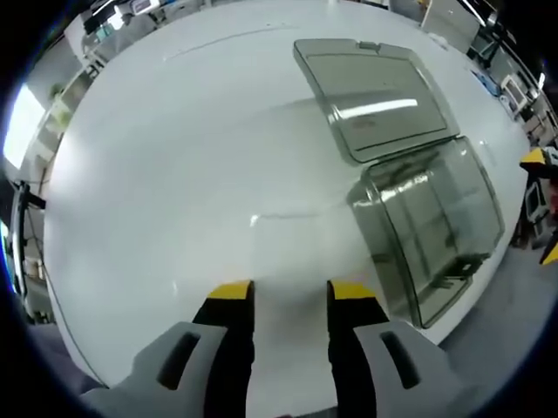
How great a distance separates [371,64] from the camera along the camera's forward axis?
127 mm

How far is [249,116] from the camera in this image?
174mm

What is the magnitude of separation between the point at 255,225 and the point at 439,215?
0.594 ft

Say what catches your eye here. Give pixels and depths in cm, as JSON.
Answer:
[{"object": "divider", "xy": [285, 248], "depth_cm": 13.6}, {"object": "fixture box", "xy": [432, 231], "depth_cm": 13.7}, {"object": "white counter", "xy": [174, 157], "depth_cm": 16.1}]

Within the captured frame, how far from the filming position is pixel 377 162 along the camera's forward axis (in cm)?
10.9

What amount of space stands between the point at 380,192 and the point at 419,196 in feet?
0.159

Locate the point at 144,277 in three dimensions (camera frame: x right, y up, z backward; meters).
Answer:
(-0.133, -0.070, -0.125)

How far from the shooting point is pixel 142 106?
0.192m

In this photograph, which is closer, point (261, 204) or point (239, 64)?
point (261, 204)

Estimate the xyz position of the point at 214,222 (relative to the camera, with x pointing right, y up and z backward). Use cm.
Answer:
(-5.9, -1.6, -14.2)

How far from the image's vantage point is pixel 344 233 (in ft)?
0.458

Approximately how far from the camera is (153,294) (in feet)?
0.395

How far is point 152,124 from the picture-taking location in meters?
0.178

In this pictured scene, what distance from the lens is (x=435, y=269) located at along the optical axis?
0.126 metres

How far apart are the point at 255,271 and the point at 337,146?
0.130 m

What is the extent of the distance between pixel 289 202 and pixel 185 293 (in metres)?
0.117

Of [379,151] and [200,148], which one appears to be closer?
[379,151]

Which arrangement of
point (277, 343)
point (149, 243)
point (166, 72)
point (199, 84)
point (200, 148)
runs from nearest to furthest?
point (277, 343), point (149, 243), point (200, 148), point (199, 84), point (166, 72)
